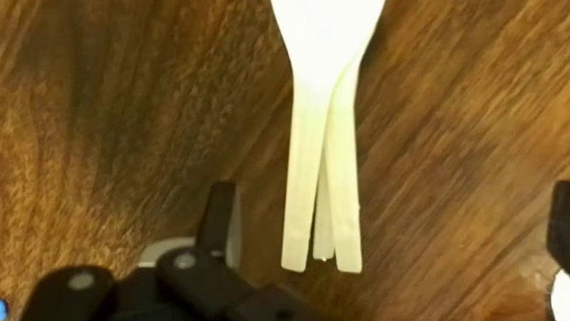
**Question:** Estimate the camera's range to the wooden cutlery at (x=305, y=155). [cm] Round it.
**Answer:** 22 cm

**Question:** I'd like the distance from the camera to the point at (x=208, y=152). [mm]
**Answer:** 222 mm

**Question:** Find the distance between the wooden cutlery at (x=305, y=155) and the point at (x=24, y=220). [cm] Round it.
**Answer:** 11 cm

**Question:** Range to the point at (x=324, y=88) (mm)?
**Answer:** 203 mm

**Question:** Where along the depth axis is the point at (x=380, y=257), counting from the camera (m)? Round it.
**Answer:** 0.26 m

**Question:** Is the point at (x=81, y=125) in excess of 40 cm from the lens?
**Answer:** no

